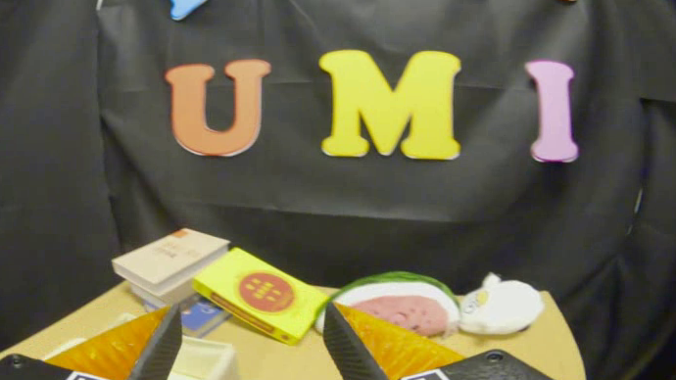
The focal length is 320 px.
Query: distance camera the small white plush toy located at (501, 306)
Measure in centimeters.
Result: 55.7
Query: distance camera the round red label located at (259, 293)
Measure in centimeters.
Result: 61.0
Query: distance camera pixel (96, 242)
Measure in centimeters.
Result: 84.4
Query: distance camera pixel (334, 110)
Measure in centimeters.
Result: 79.0
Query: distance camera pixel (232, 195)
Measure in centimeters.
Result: 86.9
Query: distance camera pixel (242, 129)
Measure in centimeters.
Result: 82.4
